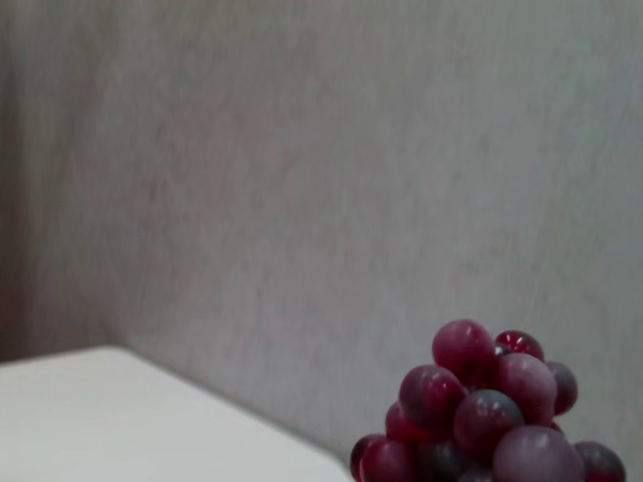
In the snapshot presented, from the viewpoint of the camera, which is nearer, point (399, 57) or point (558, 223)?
point (558, 223)

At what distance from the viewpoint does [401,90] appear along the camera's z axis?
2.095ft

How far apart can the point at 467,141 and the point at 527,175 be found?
0.07 metres

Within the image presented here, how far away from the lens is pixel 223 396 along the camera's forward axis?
81.1 cm

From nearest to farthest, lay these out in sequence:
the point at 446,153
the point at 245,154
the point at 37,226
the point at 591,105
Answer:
the point at 591,105
the point at 446,153
the point at 245,154
the point at 37,226

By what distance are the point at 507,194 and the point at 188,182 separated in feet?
1.46

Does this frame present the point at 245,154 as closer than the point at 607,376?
No

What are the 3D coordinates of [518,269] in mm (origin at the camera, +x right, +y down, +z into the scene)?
(180, 26, 576)

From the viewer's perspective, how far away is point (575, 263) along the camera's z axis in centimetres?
54.5

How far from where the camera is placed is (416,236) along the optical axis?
25.13 inches

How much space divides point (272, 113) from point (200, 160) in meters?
0.14

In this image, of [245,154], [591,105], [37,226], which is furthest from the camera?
[37,226]

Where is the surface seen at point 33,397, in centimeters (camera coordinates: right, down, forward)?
(-33.1, 17.4, 69.1)

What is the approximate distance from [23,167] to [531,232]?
2.904ft

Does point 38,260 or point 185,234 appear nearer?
point 185,234

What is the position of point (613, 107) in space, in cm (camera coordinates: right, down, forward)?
(24.3, -11.5, 52.3)

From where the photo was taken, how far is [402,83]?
0.64 meters

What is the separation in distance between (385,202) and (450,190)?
76mm

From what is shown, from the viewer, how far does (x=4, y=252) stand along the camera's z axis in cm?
113.0

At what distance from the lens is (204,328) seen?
0.84 metres

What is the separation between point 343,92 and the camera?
0.68m

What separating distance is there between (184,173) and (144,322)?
24.2 centimetres

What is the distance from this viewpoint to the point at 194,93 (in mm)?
815
